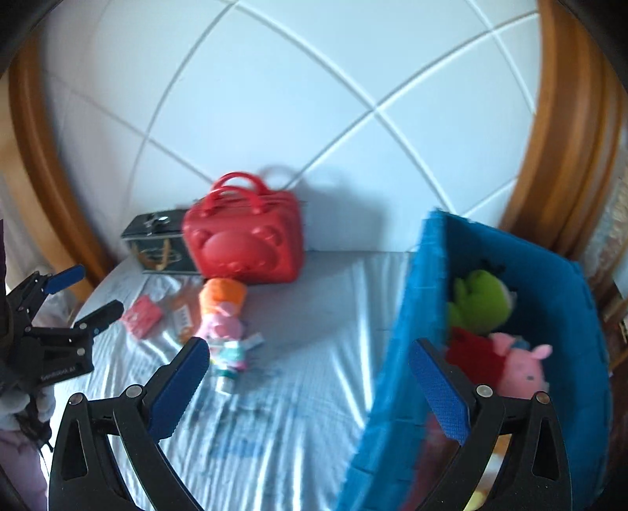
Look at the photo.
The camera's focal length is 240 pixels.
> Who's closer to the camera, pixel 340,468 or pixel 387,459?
pixel 387,459
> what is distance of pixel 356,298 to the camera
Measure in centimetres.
roughly 62.4 centimetres
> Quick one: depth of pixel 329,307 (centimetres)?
roughly 61.0 centimetres
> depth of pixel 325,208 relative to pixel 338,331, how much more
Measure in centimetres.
roughly 8.4 centimetres
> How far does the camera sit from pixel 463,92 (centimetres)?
roughly 36.6 centimetres
